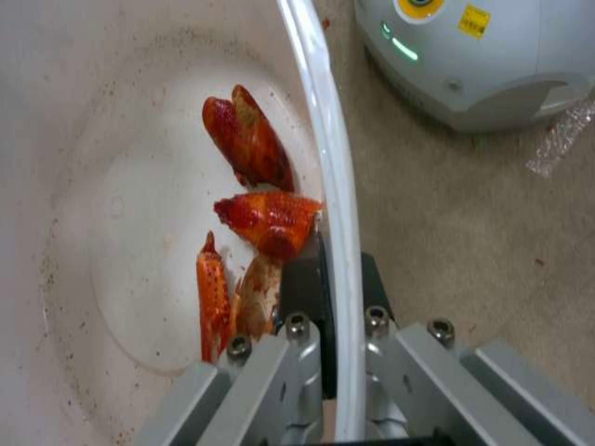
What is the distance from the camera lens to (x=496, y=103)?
55.1 centimetres

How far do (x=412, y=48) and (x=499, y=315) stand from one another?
0.474 meters

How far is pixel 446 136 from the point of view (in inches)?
28.00

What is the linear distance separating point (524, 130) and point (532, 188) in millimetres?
100

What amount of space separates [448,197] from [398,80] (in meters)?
0.236

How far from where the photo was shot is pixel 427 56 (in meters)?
0.539

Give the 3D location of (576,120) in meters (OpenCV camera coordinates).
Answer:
(0.597, -0.164, 0.636)

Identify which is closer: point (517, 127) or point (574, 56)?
point (574, 56)

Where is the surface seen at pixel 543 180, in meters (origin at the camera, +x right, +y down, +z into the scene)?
(0.536, -0.069, 0.647)

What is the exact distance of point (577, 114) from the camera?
0.636m

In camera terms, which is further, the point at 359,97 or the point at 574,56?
the point at 359,97

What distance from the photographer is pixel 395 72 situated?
639 mm

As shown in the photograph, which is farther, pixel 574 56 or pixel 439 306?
pixel 439 306

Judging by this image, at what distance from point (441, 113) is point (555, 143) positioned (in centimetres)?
25.6

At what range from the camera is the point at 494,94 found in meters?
0.527

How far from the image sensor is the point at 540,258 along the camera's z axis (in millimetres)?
641

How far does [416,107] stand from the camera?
0.735 m

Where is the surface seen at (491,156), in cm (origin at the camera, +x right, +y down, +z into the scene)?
(44.2, -11.4, 68.0)

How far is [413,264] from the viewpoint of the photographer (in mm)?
720

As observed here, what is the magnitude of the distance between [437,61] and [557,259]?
420 mm

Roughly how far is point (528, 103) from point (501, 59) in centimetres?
11.9
